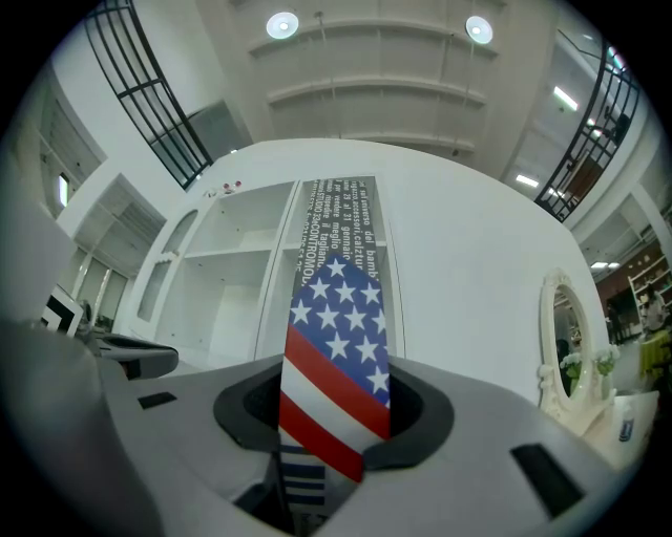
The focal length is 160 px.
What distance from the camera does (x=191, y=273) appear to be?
492mm

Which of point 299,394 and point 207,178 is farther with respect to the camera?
point 207,178

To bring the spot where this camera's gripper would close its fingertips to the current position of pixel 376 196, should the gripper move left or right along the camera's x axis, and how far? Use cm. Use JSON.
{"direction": "right", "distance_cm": 14.8}

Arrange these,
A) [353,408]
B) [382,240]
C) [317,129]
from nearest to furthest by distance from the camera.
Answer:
[353,408]
[382,240]
[317,129]

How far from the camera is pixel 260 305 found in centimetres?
33.4

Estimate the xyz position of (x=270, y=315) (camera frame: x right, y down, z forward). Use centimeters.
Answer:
(-14.0, 9.6, 32.9)

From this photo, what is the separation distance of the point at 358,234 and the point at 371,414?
0.334ft

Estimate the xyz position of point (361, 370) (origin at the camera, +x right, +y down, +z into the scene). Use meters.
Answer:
(0.013, 0.048, 0.069)

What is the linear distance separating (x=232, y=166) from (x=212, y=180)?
0.996ft

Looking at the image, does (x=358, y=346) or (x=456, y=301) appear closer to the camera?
(x=358, y=346)

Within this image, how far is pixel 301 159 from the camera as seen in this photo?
3.973 feet

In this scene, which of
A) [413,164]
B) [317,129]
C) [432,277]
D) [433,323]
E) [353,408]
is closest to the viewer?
[353,408]

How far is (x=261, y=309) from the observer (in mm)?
329

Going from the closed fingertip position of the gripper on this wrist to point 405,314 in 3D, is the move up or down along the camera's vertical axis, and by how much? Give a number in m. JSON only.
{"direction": "down", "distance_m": 0.029}

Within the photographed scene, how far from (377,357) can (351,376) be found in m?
0.016

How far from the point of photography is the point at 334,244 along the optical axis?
9.9cm

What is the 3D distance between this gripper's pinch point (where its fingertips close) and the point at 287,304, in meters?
0.325

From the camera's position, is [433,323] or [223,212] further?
[223,212]

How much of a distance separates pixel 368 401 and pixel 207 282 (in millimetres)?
746

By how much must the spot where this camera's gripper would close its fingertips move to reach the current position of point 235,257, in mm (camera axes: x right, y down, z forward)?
(-297, -95, 341)

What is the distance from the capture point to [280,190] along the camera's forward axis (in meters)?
0.592

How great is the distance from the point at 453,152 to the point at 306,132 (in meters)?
4.332

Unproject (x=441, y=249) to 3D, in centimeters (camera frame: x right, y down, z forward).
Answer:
(46.9, -9.6, 62.7)

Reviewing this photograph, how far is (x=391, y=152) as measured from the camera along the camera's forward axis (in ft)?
3.644

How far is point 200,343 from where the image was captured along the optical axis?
50.2 centimetres

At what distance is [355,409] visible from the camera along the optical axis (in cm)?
6.1
